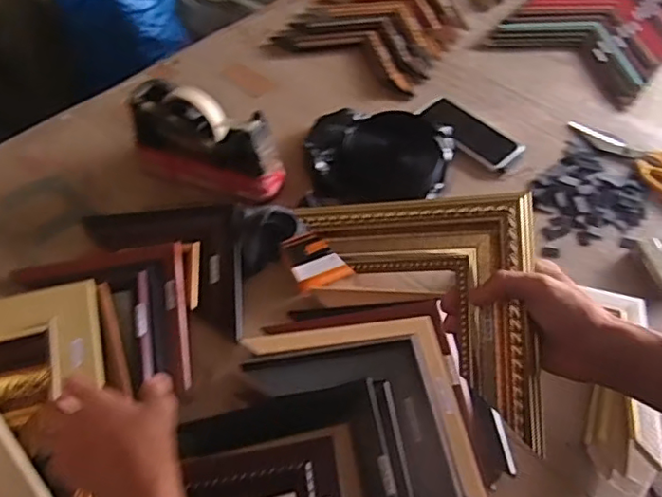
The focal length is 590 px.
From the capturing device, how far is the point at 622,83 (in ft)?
3.348

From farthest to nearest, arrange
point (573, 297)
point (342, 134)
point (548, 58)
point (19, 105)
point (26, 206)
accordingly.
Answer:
1. point (19, 105)
2. point (548, 58)
3. point (342, 134)
4. point (26, 206)
5. point (573, 297)

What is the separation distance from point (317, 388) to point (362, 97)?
530mm

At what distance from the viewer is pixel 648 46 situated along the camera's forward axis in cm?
111.7

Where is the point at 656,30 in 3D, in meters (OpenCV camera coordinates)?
(0.632, -0.423, 1.139)

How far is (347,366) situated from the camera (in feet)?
2.007

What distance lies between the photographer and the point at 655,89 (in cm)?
102.8

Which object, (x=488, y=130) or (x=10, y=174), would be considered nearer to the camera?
(x=10, y=174)

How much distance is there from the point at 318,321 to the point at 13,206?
450 millimetres

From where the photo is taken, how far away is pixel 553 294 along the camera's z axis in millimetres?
421

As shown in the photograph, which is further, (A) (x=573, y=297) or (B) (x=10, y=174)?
(B) (x=10, y=174)

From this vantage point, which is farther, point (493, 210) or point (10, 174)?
point (10, 174)

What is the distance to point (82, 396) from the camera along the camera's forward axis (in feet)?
1.508

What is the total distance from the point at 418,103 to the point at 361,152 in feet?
0.622

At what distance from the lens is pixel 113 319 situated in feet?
2.073

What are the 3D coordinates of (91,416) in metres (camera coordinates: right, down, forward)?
(-0.180, 0.127, 0.441)

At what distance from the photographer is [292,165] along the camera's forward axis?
2.679 feet

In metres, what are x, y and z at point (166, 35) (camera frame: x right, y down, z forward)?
(-0.373, -0.482, 1.329)

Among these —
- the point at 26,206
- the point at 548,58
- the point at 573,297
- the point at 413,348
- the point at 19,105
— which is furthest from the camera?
the point at 19,105

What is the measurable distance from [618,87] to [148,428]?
3.127 feet

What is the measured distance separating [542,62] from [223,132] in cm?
63.5

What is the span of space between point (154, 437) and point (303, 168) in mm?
478

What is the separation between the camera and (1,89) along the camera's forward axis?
127.7 centimetres
